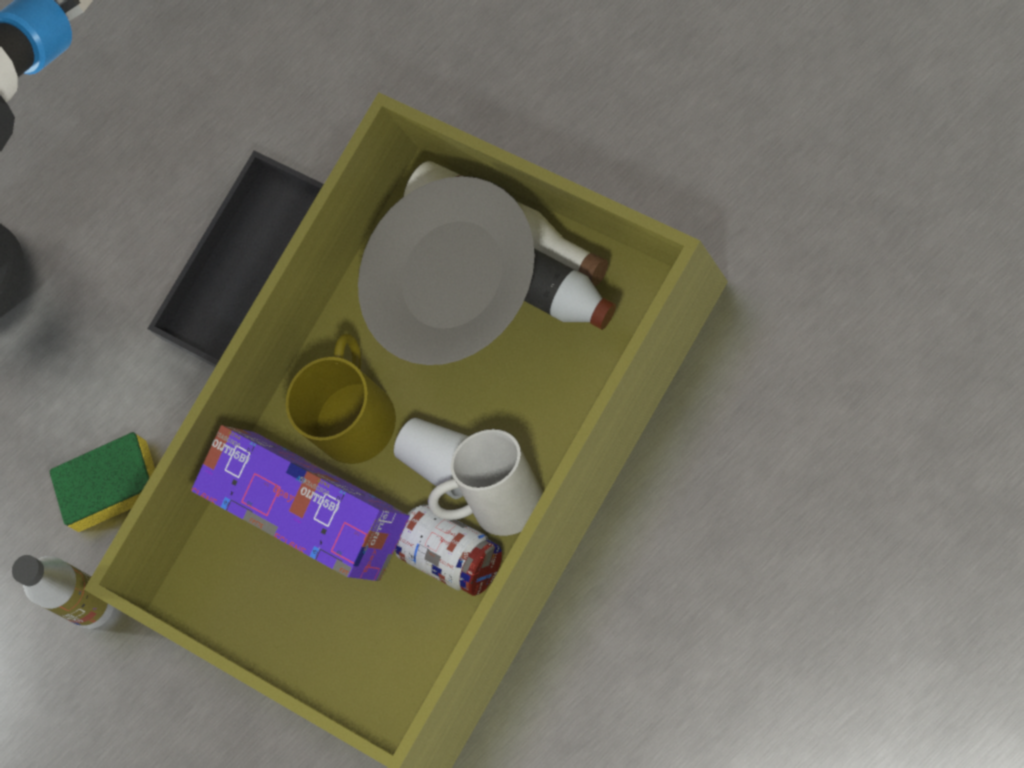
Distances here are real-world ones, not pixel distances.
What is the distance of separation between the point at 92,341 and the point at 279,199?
0.260m

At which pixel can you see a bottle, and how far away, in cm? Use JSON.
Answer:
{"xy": [566, 293], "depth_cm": 281.9}

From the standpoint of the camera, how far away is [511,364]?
2.903 meters

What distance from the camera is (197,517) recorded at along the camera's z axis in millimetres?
2951

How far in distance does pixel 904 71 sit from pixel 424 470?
644 millimetres

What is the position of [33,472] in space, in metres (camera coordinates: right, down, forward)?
(-0.523, 0.097, 3.041)

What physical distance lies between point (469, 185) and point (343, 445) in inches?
11.70

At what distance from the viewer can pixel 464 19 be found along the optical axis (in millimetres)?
3052

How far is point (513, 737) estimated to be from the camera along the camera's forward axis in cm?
278.0

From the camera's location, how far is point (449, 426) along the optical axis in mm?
2903

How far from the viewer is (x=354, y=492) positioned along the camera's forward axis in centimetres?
279.2

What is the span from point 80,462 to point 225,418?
187 mm

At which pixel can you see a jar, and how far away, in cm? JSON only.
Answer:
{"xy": [449, 551], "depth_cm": 279.1}

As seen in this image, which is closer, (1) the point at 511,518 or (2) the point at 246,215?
(1) the point at 511,518

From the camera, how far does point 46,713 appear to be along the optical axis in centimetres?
294.5

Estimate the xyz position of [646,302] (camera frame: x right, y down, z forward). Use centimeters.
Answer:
(13.9, -8.4, 287.9)

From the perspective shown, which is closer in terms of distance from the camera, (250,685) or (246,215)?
(250,685)

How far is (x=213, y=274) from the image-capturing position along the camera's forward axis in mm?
3045
